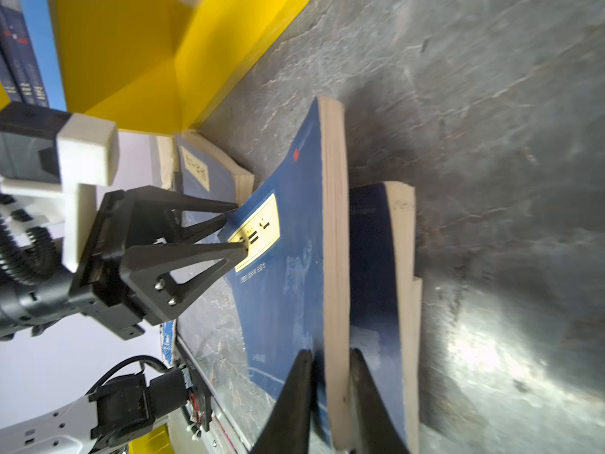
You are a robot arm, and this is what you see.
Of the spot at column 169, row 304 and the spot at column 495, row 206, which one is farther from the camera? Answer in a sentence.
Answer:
From the camera's viewpoint, the farther of the spot at column 495, row 206 and the spot at column 169, row 304 is the spot at column 169, row 304.
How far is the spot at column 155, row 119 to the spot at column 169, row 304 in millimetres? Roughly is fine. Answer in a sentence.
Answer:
The spot at column 155, row 119 and the spot at column 169, row 304 sit about 279 mm from each other.
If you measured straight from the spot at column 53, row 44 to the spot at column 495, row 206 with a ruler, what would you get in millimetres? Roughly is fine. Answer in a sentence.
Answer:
As the crow flies, the spot at column 53, row 44 to the spot at column 495, row 206 is 300 mm.
